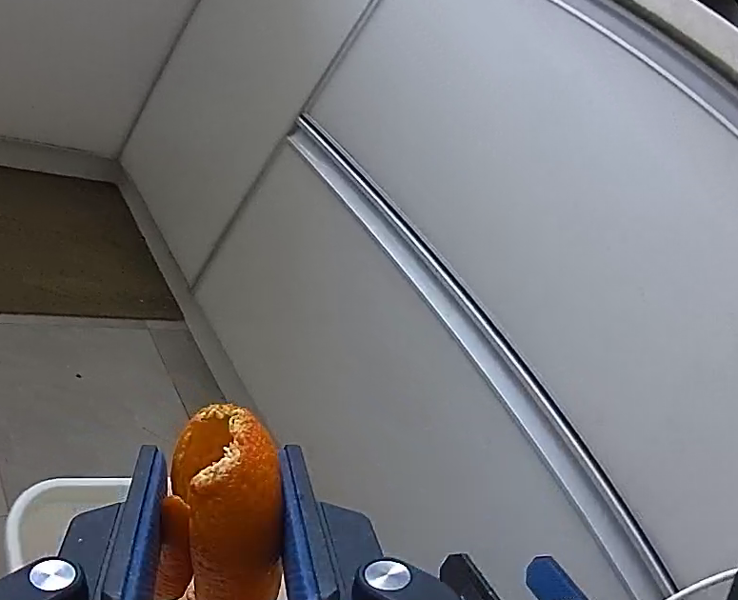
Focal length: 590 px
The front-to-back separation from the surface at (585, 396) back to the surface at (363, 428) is 15.0 cm.
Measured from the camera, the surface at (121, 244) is 98.6 cm away.
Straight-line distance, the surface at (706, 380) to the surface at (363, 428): 37.2 cm.
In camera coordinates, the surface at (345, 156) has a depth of 68.9 cm.
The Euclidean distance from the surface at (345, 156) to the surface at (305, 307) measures 18.9 cm.
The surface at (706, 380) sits 43.1 cm from the camera.
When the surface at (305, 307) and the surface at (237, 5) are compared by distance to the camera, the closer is the surface at (305, 307).
